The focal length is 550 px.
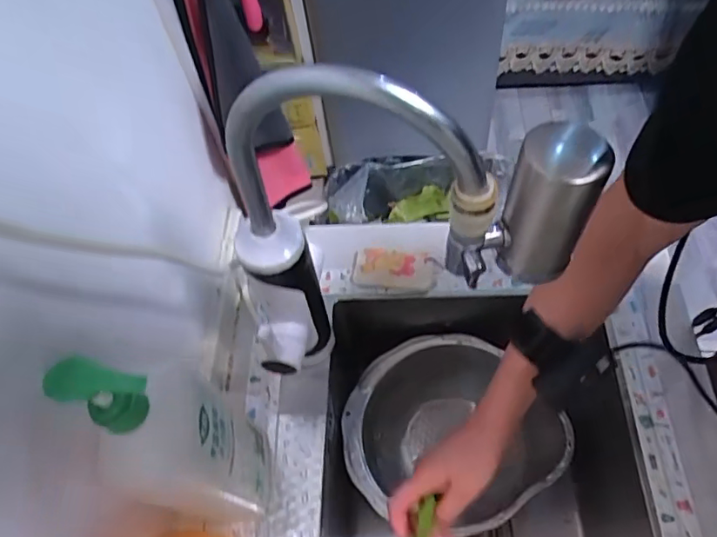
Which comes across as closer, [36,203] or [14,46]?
[14,46]

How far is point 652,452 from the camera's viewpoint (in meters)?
0.52

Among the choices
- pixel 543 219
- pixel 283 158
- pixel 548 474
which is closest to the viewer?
pixel 543 219

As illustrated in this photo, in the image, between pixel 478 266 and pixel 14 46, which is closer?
pixel 478 266

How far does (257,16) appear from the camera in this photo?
1.22 meters

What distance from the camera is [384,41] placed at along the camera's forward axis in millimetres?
1569

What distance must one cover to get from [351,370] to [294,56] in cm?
85.4

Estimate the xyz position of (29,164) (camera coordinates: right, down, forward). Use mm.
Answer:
(-320, -101, 562)

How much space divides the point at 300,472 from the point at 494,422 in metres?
0.20

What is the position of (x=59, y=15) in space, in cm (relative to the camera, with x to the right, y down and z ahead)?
(-26.1, -22.2, 50.4)

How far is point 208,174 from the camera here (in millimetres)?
627

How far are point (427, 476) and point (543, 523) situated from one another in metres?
0.29

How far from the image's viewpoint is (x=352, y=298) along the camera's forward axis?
2.140ft

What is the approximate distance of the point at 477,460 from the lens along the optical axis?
493mm

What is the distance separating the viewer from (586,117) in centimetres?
186.1

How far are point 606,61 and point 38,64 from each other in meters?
1.73

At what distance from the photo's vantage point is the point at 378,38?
5.054 feet

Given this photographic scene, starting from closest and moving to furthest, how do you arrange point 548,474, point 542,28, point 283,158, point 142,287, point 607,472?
point 142,287 → point 548,474 → point 283,158 → point 607,472 → point 542,28

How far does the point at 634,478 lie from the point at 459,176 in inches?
28.64

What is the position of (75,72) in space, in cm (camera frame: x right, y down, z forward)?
(-26.2, -18.2, 53.3)

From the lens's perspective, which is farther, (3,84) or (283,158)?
(283,158)

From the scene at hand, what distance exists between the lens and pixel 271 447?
57.2cm

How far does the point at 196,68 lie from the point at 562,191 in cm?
42.9
